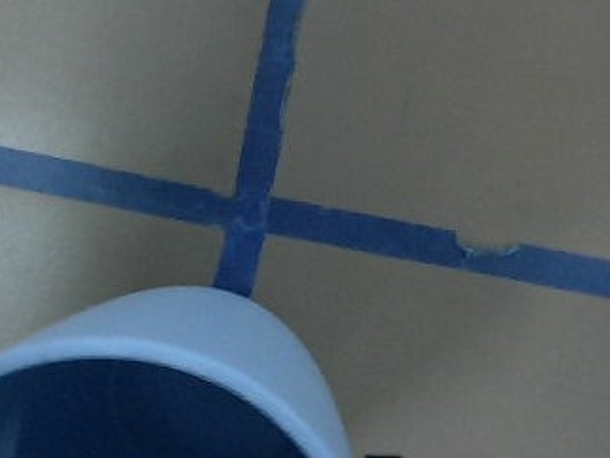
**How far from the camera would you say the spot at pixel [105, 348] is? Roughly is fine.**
5 inches

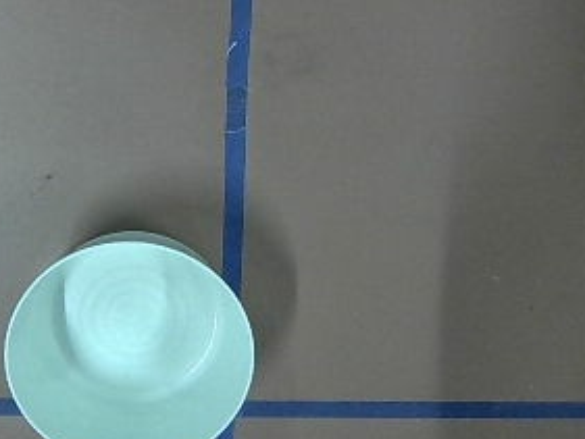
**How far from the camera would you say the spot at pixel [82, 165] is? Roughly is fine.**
19 inches

